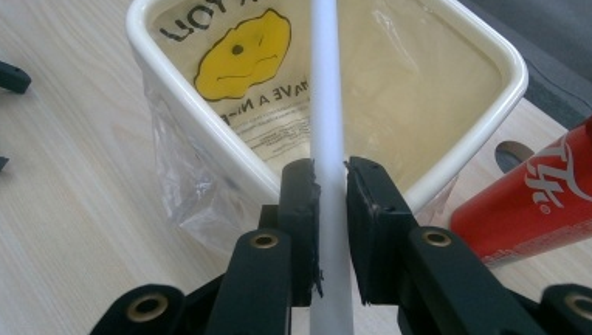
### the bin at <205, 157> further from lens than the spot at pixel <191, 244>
no

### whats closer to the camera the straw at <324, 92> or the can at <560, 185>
The straw is nearer.

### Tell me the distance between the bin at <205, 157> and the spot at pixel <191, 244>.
Around 128 millimeters.

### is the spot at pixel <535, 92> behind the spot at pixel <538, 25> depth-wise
no

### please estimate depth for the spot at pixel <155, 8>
Maybe 159 millimeters.

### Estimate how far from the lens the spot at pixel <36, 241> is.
The camera is 242 millimeters from the spot at pixel <36, 241>.

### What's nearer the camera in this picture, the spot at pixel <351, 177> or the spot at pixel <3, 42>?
The spot at pixel <351, 177>.

